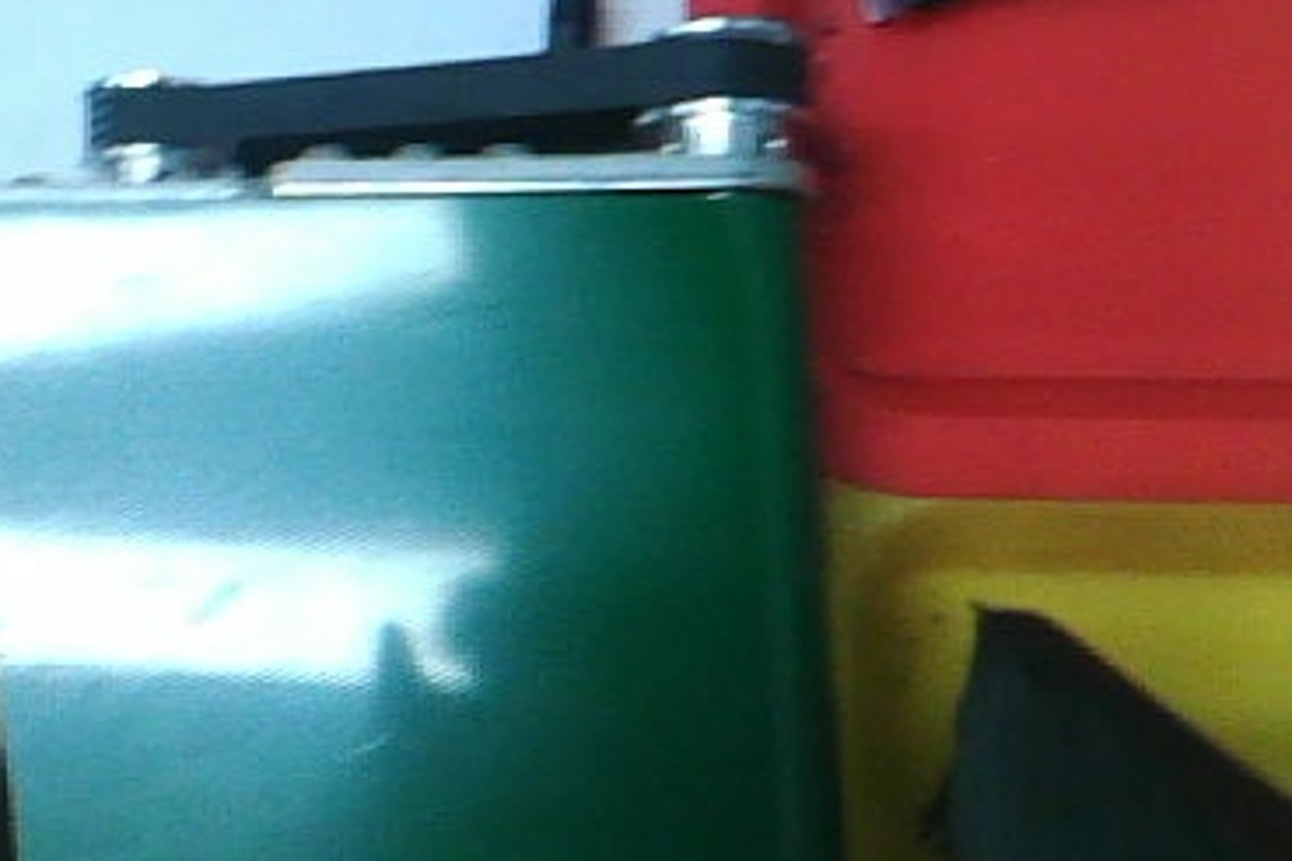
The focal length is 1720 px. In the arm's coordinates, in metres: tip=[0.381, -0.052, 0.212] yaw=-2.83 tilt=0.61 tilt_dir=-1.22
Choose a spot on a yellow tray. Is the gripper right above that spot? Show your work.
Yellow tray: at (1234, 607)
Where the gripper would land: (540, 744)
Gap right in the picture ≈ 0.119 m
Gap up in the picture ≈ 0.020 m
Picture right, in the arm's axes = (cos(yaw), sin(yaw)) = (cos(-2.83), sin(-2.83)) = (-0.952, -0.307)
Picture up, in the arm's axes = (-sin(yaw), cos(yaw)) = (0.307, -0.952)
Move = gap right × picture right + gap up × picture up = 0.119 × (-0.952, -0.307) + 0.020 × (0.307, -0.952) = (-0.107, -0.056) m
Target = tip + move = (0.381, -0.052) + (-0.107, -0.056) = (0.274, -0.108) m
Distance to move = √((-0.107)² + (-0.056)²) = 0.121 m
Lined up (within 0.02 m)? 0.121 ≥ 0.02, so no
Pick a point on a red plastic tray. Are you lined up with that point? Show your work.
Red plastic tray: at (1220, 208)
Where the gripper would land: (540, 744)
Gap right in the picture ≈ 0.125 m
Gap up in the picture ≈ 0.091 m
Picture right, in the arm's axes = (cos(yaw), sin(yaw)) = (cos(-2.83), sin(-2.83)) = (-0.952, -0.307)
Picture up, in the arm's axes = (-sin(yaw), cos(yaw)) = (0.307, -0.952)
Move = gap right × picture right + gap up × picture up = 0.125 × (-0.952, -0.307) + 0.091 × (0.307, -0.952) = (-0.091, -0.125) m
Target = tip + move = (0.381, -0.052) + (-0.091, -0.125) = (0.290, -0.177) m
Distance to move = √((-0.091)² + (-0.125)²) = 0.155 m
Lined up (within 0.02 m)? 0.155 ≥ 0.02, so no
